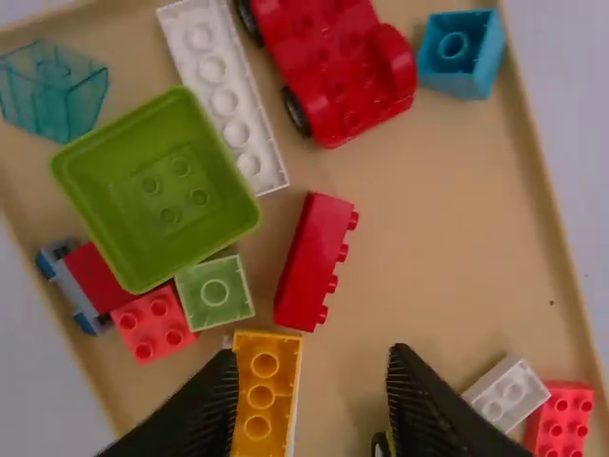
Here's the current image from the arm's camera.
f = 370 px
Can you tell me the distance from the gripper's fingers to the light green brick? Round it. The distance from the fingertips to the light green brick is 4 inches.
